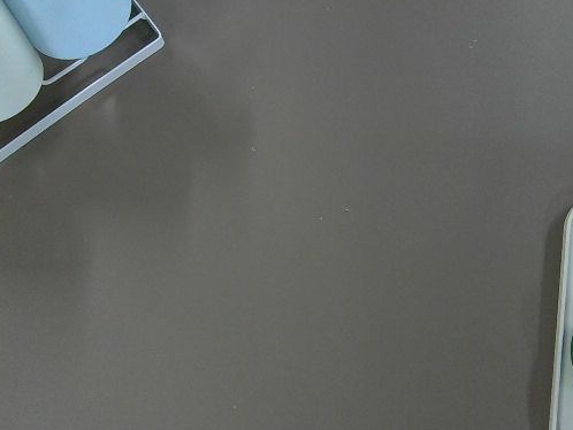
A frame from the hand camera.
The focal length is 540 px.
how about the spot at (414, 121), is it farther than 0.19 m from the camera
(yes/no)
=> Yes
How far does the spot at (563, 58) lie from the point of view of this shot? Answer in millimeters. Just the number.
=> 451
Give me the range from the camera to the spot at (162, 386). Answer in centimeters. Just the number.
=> 40.3
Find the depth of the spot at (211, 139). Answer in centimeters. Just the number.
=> 43.0
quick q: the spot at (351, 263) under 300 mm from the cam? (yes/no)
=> No
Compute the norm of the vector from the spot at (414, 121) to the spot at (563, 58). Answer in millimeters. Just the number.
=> 141
